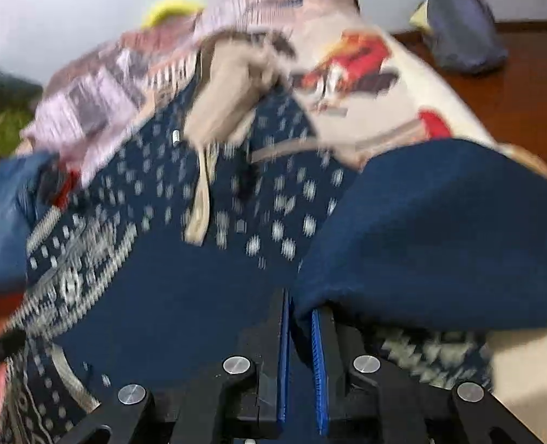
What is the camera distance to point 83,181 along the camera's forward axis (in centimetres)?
46.5

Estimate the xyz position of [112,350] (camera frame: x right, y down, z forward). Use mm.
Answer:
(-123, 97, 222)

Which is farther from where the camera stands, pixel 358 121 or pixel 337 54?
pixel 337 54

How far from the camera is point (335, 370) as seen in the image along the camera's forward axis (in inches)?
2.97

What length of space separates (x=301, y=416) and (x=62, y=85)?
0.739m

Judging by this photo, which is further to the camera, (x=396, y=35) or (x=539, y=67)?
(x=396, y=35)

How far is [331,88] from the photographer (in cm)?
41.2

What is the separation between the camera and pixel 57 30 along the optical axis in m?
1.103

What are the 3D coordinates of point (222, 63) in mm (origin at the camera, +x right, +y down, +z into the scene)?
(-68, -204, 399)

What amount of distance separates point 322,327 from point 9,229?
46.9 centimetres

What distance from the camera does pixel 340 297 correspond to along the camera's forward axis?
0.105 metres

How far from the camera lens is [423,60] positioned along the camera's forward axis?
1139 millimetres

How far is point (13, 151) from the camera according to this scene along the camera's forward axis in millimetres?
1262

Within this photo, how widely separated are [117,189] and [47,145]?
1.118 ft

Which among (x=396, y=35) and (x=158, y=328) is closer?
(x=158, y=328)

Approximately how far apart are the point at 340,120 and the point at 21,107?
5.884 feet

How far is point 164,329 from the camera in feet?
0.743

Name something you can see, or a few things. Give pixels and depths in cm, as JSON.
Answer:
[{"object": "grey bag", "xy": [461, 22], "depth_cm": 92.5}]
